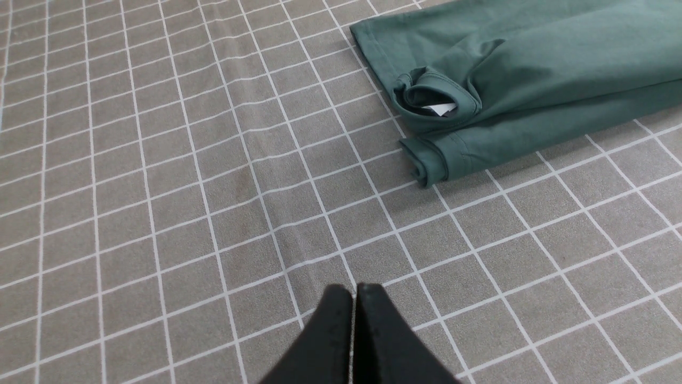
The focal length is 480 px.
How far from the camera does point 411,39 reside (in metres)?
0.514

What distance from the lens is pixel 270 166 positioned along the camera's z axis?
1.442ft

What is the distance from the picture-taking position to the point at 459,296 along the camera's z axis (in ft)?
1.149

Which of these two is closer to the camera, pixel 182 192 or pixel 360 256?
pixel 360 256

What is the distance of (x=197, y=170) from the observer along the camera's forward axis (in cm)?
44.9

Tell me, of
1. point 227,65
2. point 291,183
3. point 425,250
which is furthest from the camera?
point 227,65

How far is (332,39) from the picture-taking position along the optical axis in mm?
538

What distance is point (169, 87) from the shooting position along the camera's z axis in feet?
1.719

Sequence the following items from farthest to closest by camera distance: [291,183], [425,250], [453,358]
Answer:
[291,183] → [425,250] → [453,358]

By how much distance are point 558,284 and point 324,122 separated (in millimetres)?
249

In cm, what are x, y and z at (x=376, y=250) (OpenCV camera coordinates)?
(2.6, 4.2, 37.9)

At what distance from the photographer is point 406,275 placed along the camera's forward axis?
364mm

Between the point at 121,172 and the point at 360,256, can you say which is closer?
the point at 360,256

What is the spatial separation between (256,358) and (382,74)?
0.296 meters

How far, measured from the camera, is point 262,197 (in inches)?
16.55

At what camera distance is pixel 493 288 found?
0.351 meters

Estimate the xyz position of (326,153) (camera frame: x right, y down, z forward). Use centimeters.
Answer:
(-1.5, -4.1, 44.3)

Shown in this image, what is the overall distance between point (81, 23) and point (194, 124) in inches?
10.60

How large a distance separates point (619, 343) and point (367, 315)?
294 millimetres

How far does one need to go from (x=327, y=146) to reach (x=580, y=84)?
0.219m

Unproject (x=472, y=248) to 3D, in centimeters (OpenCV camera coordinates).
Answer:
(9.9, 3.9, 37.1)

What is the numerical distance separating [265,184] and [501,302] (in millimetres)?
218
